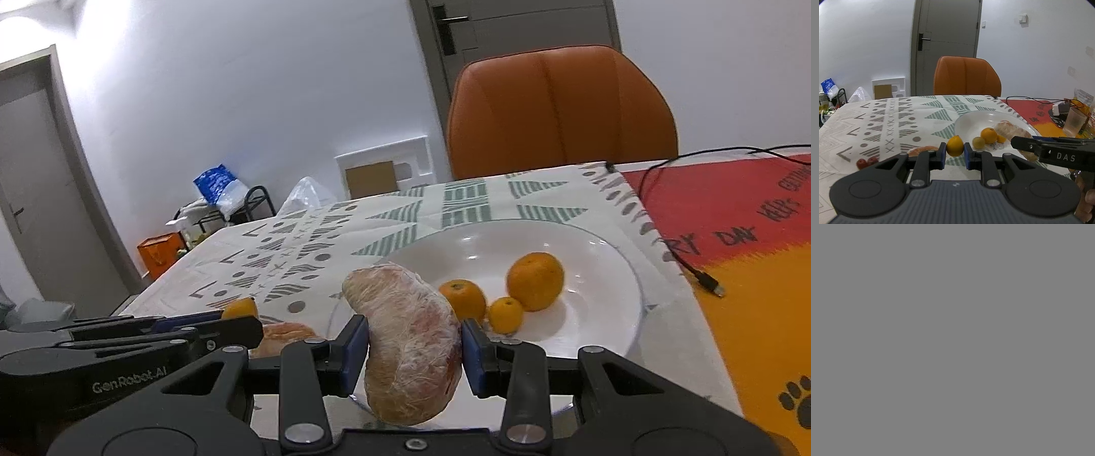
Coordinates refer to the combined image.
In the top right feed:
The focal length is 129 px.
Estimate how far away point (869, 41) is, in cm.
113.1
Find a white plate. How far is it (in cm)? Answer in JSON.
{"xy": [969, 120], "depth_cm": 32.3}
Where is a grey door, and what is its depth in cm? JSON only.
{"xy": [946, 43], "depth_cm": 148.0}
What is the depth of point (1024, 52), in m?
0.891
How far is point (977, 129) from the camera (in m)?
0.323
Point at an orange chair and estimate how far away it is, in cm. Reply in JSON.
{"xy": [966, 76], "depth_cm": 81.6}
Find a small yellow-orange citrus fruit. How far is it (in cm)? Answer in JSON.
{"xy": [955, 146], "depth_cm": 14.4}
